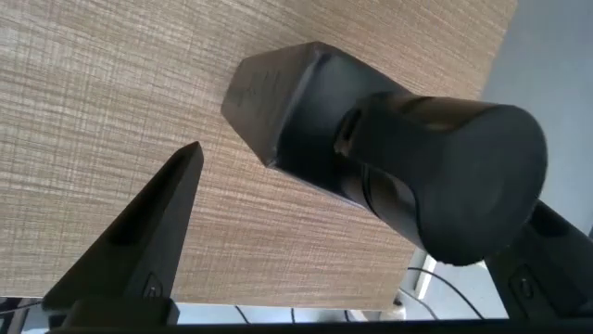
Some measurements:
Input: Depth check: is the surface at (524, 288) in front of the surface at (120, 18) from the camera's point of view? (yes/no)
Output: Yes
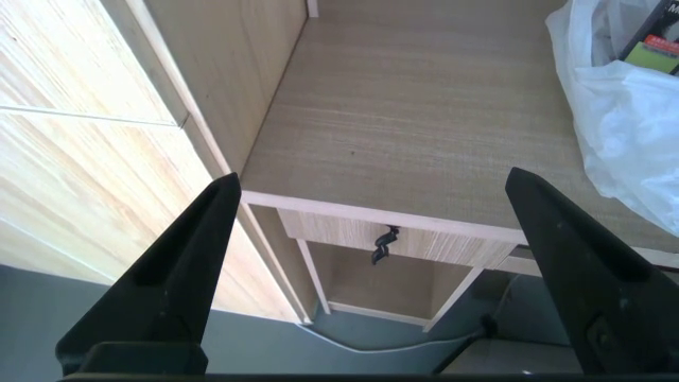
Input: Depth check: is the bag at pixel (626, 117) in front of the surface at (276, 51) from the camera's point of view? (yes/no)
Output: Yes
